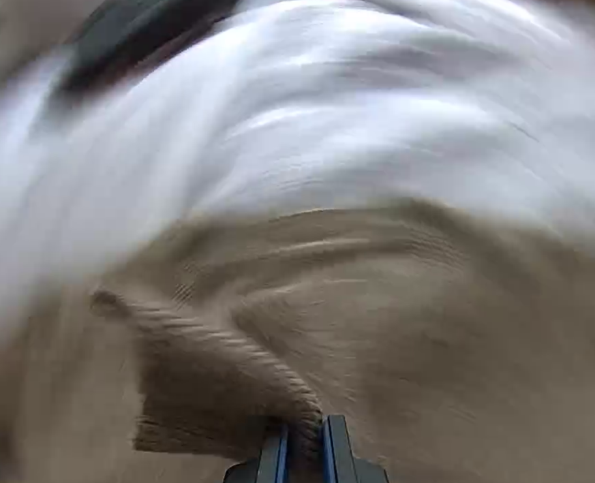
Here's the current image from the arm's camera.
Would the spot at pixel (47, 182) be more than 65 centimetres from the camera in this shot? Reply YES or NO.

NO

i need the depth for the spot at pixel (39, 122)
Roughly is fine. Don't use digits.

Fifty-five centimetres

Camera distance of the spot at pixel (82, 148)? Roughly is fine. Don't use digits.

Forty centimetres

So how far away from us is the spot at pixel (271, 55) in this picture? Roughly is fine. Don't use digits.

Thirty-nine centimetres

